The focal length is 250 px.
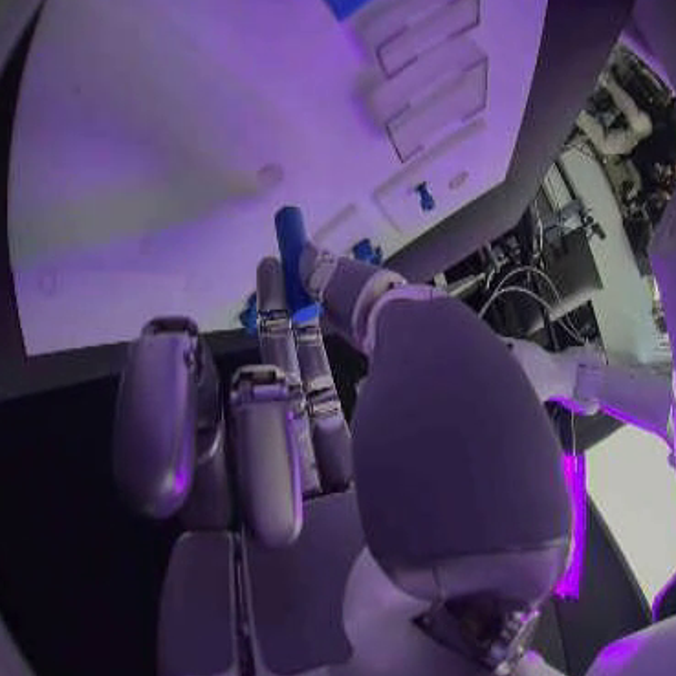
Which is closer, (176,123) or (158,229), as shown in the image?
(176,123)

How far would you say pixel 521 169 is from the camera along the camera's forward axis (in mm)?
262

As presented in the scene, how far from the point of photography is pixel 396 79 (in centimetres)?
9.6

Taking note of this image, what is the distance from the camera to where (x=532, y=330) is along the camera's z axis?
127.9 centimetres

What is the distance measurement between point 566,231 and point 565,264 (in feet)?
0.584

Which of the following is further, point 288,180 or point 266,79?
point 288,180

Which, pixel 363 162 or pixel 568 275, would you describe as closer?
pixel 363 162

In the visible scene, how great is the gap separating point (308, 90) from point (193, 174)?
0.068 metres

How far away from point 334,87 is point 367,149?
54mm

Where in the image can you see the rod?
(292, 251)

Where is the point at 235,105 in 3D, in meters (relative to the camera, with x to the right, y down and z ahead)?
(-0.049, -0.084, 0.089)

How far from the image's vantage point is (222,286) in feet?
0.696

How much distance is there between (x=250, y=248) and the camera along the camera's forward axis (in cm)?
18.8

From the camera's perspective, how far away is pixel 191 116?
8.3 centimetres

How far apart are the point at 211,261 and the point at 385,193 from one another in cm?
15.3

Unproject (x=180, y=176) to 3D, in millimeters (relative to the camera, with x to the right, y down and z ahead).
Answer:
(-83, -66, 105)

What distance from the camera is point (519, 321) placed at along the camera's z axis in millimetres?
1340

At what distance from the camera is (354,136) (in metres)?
0.137
